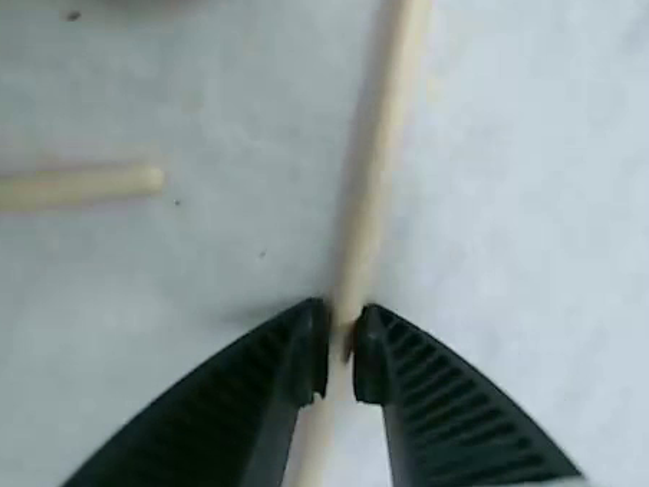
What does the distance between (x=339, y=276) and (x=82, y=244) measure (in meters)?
0.050

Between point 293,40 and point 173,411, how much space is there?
0.064 m

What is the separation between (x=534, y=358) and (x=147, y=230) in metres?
0.087

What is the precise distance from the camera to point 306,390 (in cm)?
12.1

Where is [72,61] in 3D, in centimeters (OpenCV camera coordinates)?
(-4.4, -3.2, 11.5)

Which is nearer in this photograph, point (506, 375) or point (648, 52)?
point (648, 52)

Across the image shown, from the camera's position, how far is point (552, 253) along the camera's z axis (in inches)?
5.16

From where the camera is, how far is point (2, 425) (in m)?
0.148

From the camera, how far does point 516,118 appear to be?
0.390 feet

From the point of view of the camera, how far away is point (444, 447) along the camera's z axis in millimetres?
91

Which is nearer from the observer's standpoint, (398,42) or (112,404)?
(398,42)

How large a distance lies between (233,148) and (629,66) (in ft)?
0.244

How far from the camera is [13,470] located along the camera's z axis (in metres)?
0.153

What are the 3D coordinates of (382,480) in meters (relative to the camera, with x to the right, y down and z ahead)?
(0.014, 0.057, 0.158)

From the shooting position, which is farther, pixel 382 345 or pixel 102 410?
pixel 102 410

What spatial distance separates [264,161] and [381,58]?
29mm

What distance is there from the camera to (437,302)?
137 millimetres

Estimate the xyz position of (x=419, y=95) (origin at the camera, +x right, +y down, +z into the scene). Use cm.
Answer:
(1.8, -2.7, 11.8)

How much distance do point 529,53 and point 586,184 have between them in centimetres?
2.9

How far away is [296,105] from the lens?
0.384 ft

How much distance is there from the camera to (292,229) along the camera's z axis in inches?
5.02
